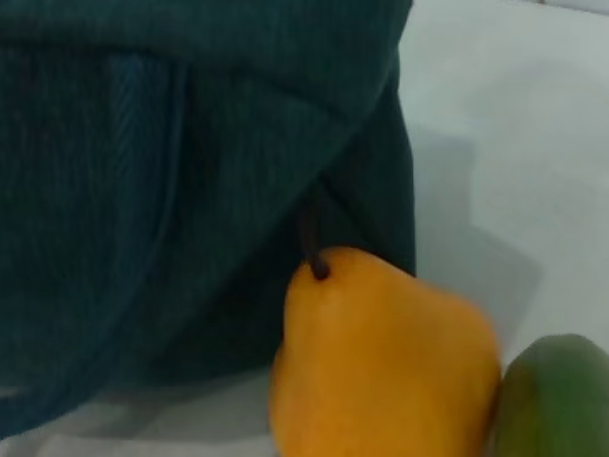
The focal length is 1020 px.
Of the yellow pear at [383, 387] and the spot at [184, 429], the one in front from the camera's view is the yellow pear at [383, 387].
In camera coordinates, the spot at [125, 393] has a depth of 14 inches.
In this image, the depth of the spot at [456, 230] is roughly 16 inches.
